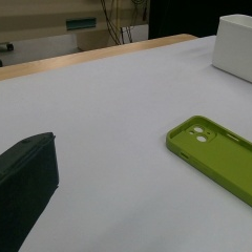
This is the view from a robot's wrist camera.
Input: What's nearer the camera in this picture, point [202, 85] or point [146, 21]?
Output: point [202, 85]
Input: What's nearer the camera in this picture, point [11, 208] or the green case at [235, 167]?
Output: point [11, 208]
Input: Depth to point [73, 173], please. Answer in cm. Roughly is fine. Spell it out.
Output: twenty-three centimetres
Input: Tell me the distance from the camera to point [166, 182]. Answer in cm. Roughly is fine. Spell it out.
Output: twenty-two centimetres
Input: Quick one: depth of point [150, 172]? Answer in cm. Roughly is fine. Spell it out.
Output: twenty-three centimetres
Input: Range to point [162, 161]? Answer in cm. Roughly is fine. Spell it out.
Output: twenty-five centimetres
